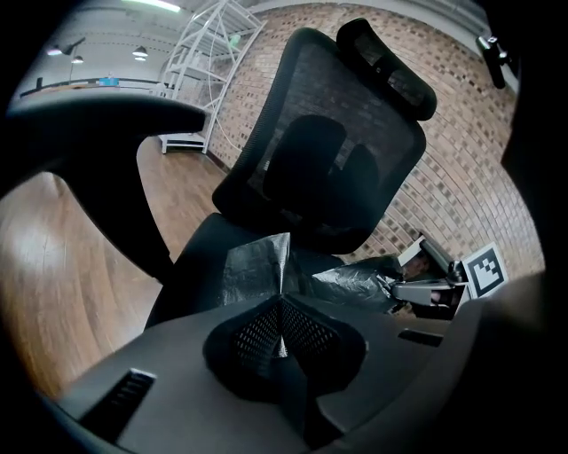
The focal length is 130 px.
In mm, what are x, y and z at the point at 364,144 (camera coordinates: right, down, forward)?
(203, -202, 280)

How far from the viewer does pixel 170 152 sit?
1240 millimetres

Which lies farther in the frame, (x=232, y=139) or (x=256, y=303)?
(x=232, y=139)

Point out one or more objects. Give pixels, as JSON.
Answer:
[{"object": "sheet", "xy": [255, 269]}]

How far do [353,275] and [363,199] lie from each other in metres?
0.227

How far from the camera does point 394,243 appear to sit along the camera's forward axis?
789 millimetres

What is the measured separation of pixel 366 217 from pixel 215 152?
1.865m

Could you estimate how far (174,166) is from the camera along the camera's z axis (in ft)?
3.604

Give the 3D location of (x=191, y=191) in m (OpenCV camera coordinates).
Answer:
(-0.780, -0.278, 0.987)

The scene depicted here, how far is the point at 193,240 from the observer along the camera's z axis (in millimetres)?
236

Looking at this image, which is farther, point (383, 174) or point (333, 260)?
point (333, 260)

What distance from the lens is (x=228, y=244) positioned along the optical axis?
0.914 ft

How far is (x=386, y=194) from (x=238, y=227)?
1.440 ft

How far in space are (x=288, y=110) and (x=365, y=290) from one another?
378 mm

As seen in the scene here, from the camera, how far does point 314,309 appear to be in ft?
0.248

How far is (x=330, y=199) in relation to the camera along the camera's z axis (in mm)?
333

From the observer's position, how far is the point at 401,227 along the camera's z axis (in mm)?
742

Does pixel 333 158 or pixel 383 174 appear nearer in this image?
pixel 333 158
